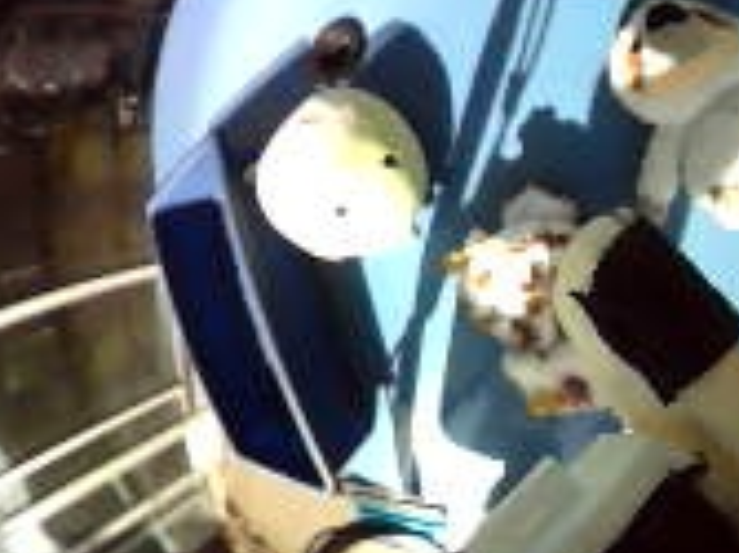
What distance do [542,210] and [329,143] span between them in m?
0.154

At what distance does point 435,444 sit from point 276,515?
120.25 inches

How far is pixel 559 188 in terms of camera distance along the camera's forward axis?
8.47 inches

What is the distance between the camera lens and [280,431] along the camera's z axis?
49.4cm

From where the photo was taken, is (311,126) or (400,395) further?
(400,395)

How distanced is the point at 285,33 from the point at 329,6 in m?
0.071

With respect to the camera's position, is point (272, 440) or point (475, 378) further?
point (272, 440)

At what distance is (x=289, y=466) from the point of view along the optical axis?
402mm

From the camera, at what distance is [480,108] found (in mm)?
239

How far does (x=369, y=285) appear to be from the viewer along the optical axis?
1.152 feet

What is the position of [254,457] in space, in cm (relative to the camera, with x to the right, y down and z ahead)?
(-17.7, 25.6, 44.7)

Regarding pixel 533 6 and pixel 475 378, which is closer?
pixel 533 6

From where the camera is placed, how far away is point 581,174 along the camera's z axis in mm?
203

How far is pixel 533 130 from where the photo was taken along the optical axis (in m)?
0.218

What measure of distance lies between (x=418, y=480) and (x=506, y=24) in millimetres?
499

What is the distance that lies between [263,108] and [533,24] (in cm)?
31.4

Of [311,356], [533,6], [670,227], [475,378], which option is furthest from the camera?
[311,356]

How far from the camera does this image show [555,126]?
0.207 metres

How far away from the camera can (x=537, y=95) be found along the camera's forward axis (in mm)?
209

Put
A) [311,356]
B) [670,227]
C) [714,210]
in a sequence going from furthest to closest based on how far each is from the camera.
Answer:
[311,356], [670,227], [714,210]

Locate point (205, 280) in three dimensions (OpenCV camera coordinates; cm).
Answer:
(-24.3, 0.5, 48.6)

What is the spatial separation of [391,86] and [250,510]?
12.949 ft

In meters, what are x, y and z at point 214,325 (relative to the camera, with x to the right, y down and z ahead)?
(-0.231, 0.069, 0.486)
